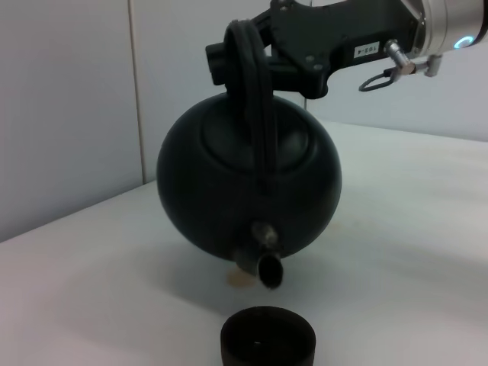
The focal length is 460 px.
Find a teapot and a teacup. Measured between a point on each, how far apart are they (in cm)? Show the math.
Teapot: pixel (248, 178), depth ≈ 26.1 cm
Teacup: pixel (266, 344), depth ≈ 27.8 cm
Gap across the image ≈ 9.9 cm
Depth gap = 27.8 − 26.1 = 1.7 cm
Distance = √(gap across the image² + depth gap²) = √(9.9² + 1.7²) = 10.0 cm
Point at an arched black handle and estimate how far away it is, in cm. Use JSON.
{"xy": [255, 84], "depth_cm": 24.3}
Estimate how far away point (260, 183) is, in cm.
25.9
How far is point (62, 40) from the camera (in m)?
0.427
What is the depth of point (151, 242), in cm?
41.2
